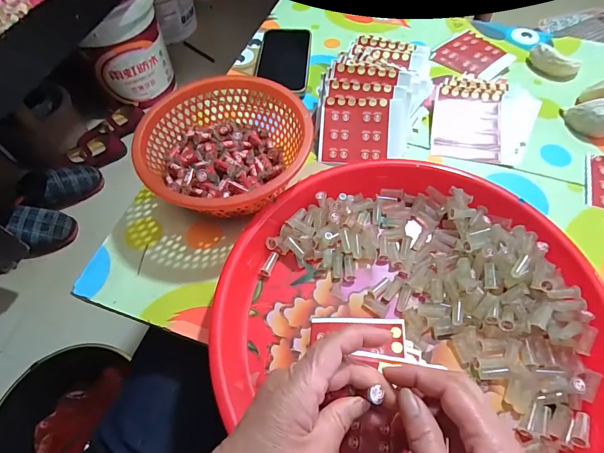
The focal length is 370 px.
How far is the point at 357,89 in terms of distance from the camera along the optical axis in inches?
17.59

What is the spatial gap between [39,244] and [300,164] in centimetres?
91.1

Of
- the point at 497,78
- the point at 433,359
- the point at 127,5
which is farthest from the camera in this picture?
the point at 127,5

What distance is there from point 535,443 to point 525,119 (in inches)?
14.58

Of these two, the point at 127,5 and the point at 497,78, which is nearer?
the point at 497,78

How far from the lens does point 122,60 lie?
43.31 inches

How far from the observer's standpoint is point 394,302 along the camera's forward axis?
0.344 metres

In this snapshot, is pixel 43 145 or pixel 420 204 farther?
pixel 43 145

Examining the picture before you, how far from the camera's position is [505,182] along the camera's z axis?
1.391 feet

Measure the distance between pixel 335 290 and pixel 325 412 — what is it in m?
0.130

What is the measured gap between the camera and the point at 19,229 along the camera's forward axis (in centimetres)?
94.6

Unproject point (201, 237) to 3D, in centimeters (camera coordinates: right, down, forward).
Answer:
(-10.6, 1.2, 39.0)

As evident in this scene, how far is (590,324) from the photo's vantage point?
30.8cm

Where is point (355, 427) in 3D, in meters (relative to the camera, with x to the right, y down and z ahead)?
(0.041, 0.155, 0.284)

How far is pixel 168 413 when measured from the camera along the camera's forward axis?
0.351 meters

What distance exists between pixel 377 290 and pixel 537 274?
143mm

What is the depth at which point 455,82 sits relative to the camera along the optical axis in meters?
0.484

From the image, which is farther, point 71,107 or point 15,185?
point 71,107

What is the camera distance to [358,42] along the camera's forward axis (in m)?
0.500

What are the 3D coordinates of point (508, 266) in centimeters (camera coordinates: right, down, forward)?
(18.9, 3.6, 33.5)

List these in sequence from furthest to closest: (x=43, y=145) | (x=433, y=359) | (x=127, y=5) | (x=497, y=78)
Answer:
(x=43, y=145), (x=127, y=5), (x=497, y=78), (x=433, y=359)

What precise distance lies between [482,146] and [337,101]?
18.6 cm
